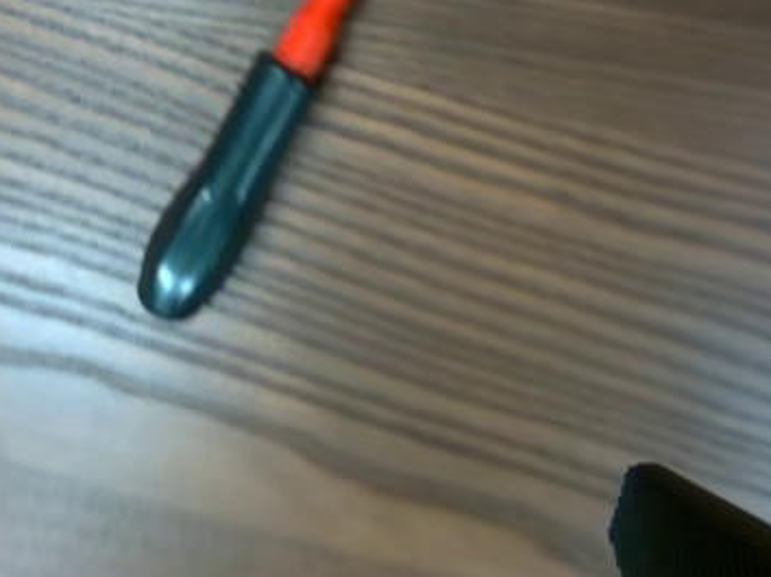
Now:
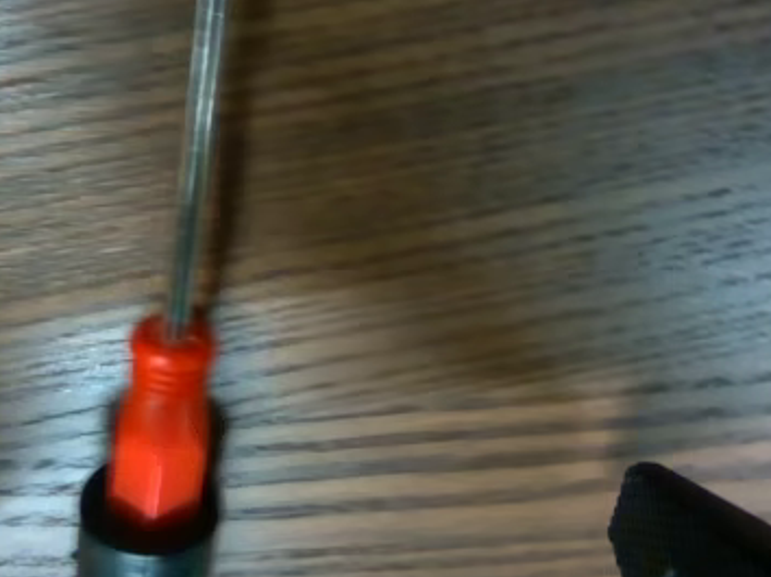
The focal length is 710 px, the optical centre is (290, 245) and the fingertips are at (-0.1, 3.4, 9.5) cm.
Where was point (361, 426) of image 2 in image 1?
[406, 91]
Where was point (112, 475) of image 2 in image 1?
[283, 38]
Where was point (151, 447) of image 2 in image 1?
[312, 25]
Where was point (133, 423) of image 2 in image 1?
[309, 8]
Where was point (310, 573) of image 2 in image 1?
[340, 179]
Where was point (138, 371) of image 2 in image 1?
out of view
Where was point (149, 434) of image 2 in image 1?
[315, 18]
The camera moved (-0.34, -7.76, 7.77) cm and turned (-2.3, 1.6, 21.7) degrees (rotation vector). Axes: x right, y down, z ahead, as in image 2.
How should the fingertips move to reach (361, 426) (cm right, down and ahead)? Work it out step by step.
In image 1: (406, 91)
Lens distortion: small
With the camera's turn undone = (406, 91) rotated by (2.3, -1.6, -21.7) degrees = (316, 33)
Parallax in y = 33 - 426 = -393 px
Pixels from centre = 33 - 245 = -212 px
Depth = (focal length * move down - pixels from centre * move ahead) / parallax = (710 * (-7.76) - (-212) * 7.77) / (-393) = (-5509.6 - (-1647.24)) / (-393) = -3862.36 / (-393) = 9.8 cm
Right of the camera = (x - centre x) * depth / focal length = (361 - 290) * 9.8 / 710 = 1.0 cm
Down from the camera = (y - centre y) * depth / focal length = (426 - 245) * 9.8 / 710 = 2.5 cm
From the fingertips = (right, down, depth) - fingertips = (1.0, 2.5, 9.8) - (-0.1, 3.4, 9.5) = (1.1, -0.9, 0.3) cm
Between the fingers? maybe
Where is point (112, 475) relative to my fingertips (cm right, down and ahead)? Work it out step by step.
In image 1: (283, 38)
Lens distortion: small
With the camera's turn undone = (283, 38) rotated by (2.3, -1.6, -21.7) degrees = (181, 28)
Parallax in y = 28 - 475 = -447 px
Pixels from centre = 28 - 245 = -217 px
Depth = (focal length * move down - pixels from centre * move ahead) / parallax = (710 * (-7.76) - (-217) * 7.77) / (-447) = (-5509.6 - (-1686.09)) / (-447) = -3823.51 / (-447) = 8.6 cm
Right of the camera = (x - centre x) * depth / focal length = (112 - 290) * 8.6 / 710 = -2.2 cm
Down from the camera = (y - centre y) * depth / focal length = (475 - 245) * 8.6 / 710 = 2.8 cm
From the fingertips = (right, down, depth) - fingertips = (-2.2, 2.8, 8.6) - (-0.1, 3.4, 9.5) = (-2.1, -0.6, -0.9) cm
Between the fingers? maybe
